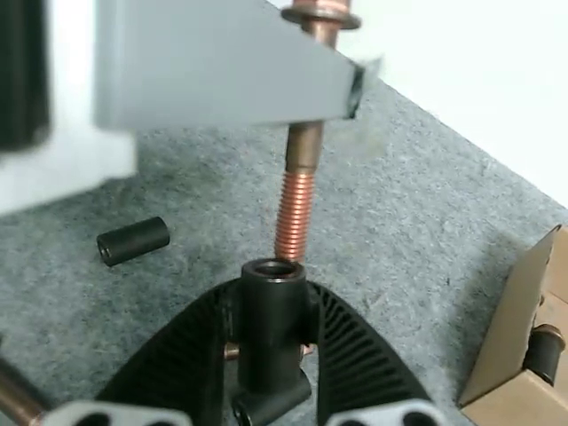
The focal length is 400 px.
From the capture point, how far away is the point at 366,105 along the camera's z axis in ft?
1.433

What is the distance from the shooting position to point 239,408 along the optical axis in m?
0.177

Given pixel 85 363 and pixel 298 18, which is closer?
pixel 298 18

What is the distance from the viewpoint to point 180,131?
1.012 feet

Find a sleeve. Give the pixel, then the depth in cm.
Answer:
[269, 323], 11.2 cm

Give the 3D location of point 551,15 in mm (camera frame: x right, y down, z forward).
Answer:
(234, -181, 363)

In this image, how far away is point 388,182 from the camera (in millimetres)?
349

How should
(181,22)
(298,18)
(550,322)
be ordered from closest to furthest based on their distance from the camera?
(181,22)
(298,18)
(550,322)

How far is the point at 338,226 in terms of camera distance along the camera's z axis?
0.954 ft

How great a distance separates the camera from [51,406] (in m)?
0.162

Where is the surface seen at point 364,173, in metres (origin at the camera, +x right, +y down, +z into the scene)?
(0.060, -0.035, 0.348)

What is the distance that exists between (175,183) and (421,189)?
0.212 m

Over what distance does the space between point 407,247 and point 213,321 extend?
221 millimetres

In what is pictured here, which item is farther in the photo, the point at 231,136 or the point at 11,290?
the point at 231,136

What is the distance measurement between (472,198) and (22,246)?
351mm

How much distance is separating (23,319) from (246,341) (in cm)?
13.0

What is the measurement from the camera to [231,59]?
0.066 meters

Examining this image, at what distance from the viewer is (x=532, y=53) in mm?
385
